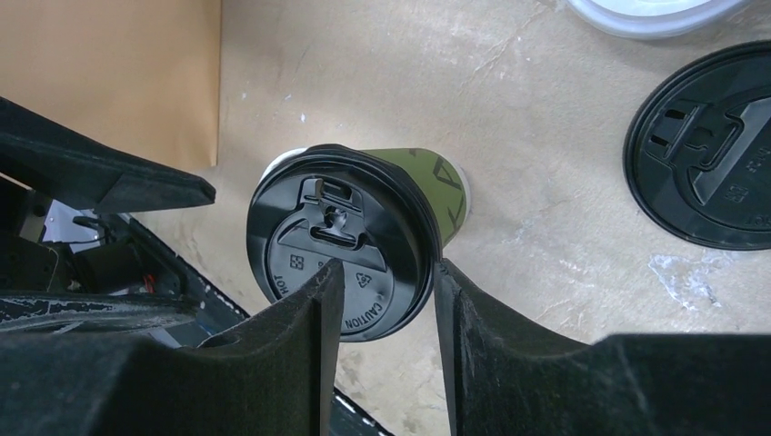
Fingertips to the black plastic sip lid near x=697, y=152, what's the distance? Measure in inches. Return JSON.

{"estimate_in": 5.7}

